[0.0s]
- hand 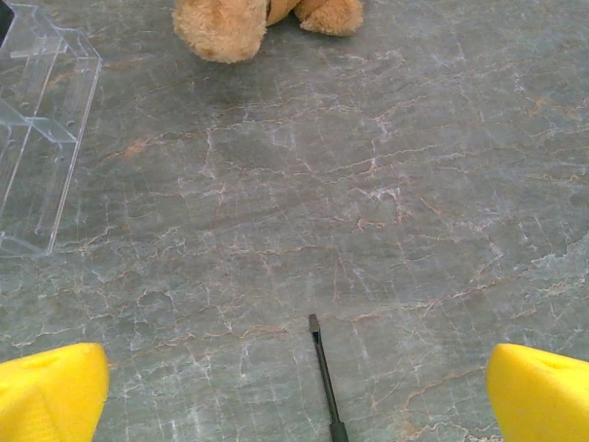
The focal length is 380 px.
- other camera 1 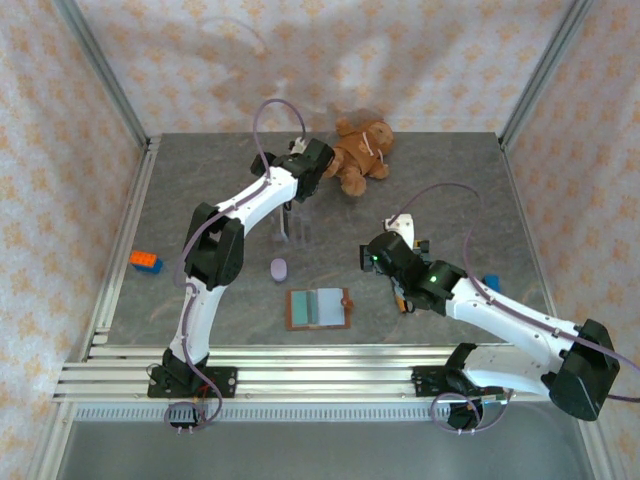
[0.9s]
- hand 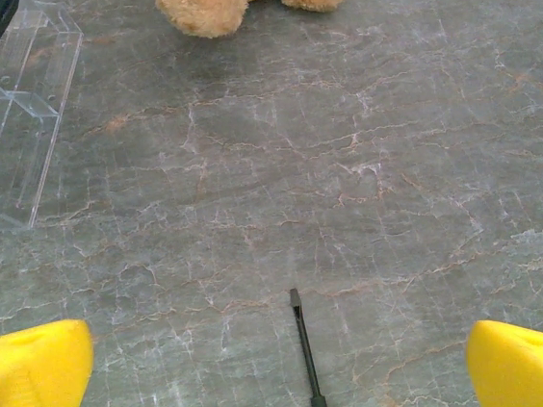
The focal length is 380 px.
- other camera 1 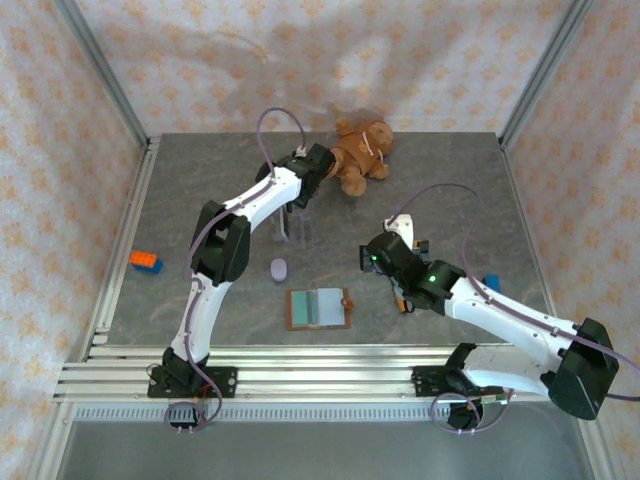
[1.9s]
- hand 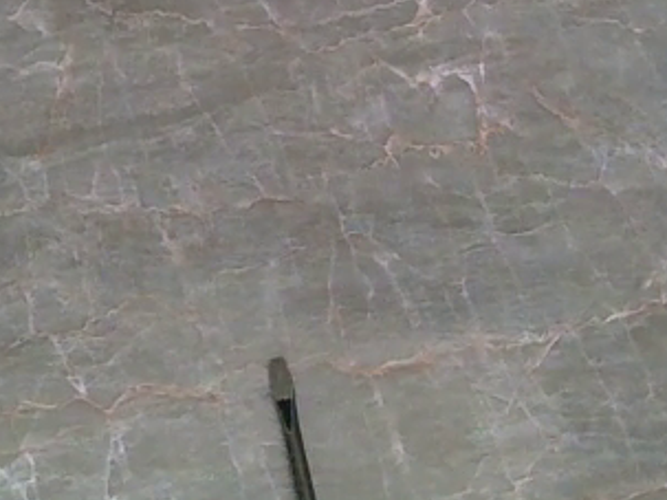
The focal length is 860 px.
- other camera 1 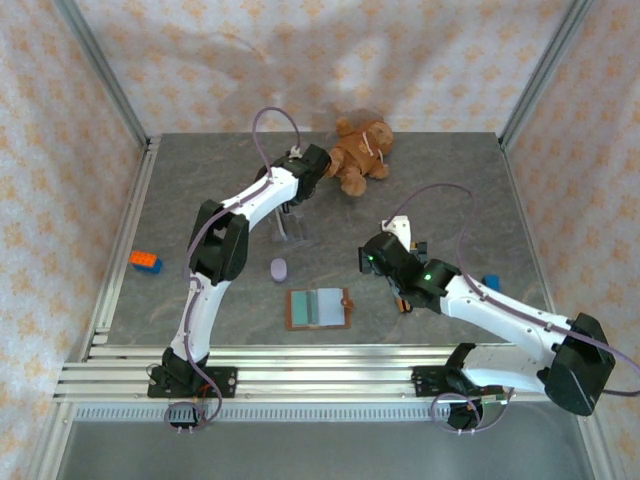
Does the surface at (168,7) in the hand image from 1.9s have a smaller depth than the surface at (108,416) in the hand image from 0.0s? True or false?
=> False
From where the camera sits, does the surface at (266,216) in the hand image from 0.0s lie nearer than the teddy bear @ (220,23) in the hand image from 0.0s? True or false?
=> False
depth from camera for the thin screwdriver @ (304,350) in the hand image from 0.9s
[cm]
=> 23.7 cm
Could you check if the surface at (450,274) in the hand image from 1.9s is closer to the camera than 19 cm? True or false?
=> False
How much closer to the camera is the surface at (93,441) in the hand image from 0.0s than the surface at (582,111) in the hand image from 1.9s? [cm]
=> 7.0 cm
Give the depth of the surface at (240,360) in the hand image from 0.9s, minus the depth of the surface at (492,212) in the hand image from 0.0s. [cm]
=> -5.7 cm
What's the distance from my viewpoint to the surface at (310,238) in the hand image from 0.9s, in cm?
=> 27.1 cm
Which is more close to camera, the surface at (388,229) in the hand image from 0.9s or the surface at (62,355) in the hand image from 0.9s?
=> The surface at (62,355) in the hand image from 0.9s
